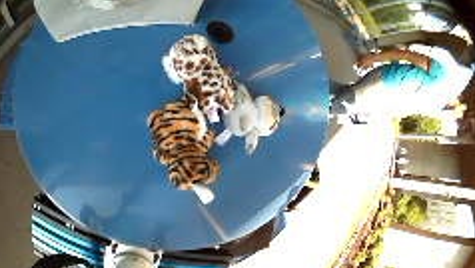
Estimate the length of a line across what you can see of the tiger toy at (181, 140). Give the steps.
Actual size: about 16.6 cm
Opposite edges: (164, 107), (212, 199)
Size in pixels = sqrt((212 - 164)^2 + (199 - 107)^2) = 104 px
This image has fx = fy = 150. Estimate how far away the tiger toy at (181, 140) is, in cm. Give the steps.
Distance = focal length * actual size / size in pixels = 150 * 16.6 / 104 = 23.9 cm
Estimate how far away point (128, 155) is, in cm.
25.4
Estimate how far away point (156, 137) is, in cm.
24.1
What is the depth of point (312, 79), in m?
0.473
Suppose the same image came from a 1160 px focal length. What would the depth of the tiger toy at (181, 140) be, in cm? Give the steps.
Distance = focal length * actual size / size in pixels = 1160 * 16.6 / 104 = 185.2 cm
